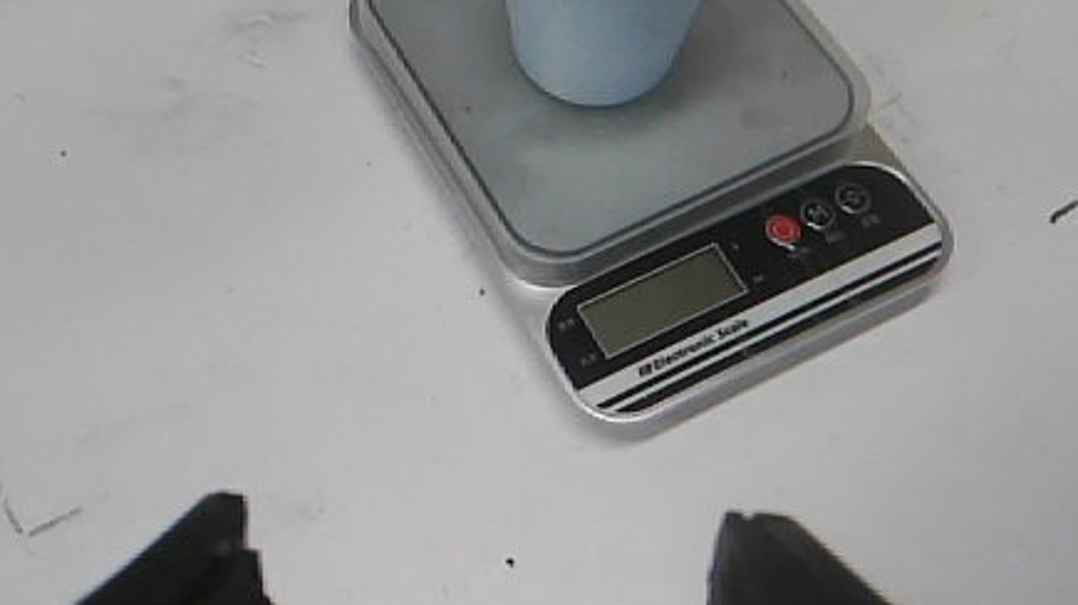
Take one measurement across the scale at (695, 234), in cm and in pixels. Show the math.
Real size ≈ 14.5 cm
Opposite edges: (473, 227), (819, 29)
Size in the image = √((819 - 473)² + (227 - 29)²) = 399 px
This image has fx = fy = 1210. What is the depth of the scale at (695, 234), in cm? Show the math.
Distance from the camera = focal length × real size / size in the image = 1210 × 14.5 / 399 = 44.0 cm
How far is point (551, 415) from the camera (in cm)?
40.2
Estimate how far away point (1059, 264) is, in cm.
43.4
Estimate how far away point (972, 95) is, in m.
0.468
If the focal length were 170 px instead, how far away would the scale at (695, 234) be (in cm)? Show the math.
Distance from the camera = focal length × real size / size in the image = 170 × 14.5 / 399 = 6.2 cm
